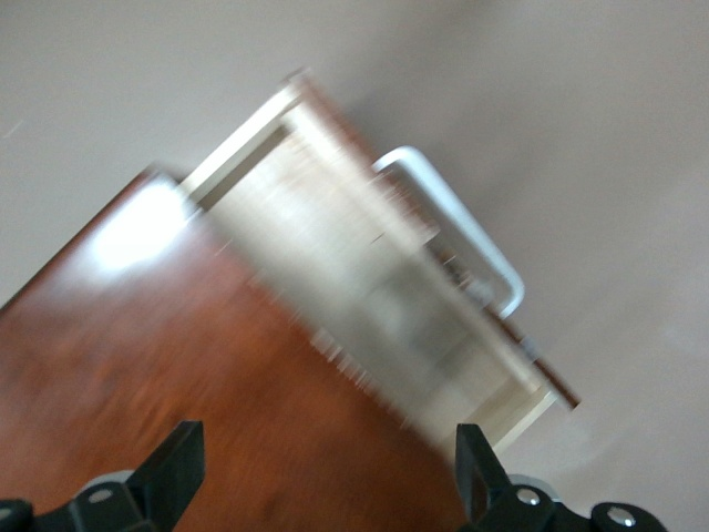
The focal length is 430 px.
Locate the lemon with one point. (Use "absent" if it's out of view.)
absent

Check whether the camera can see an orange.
No.

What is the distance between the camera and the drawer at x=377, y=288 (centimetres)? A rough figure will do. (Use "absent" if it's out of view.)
36 centimeters.

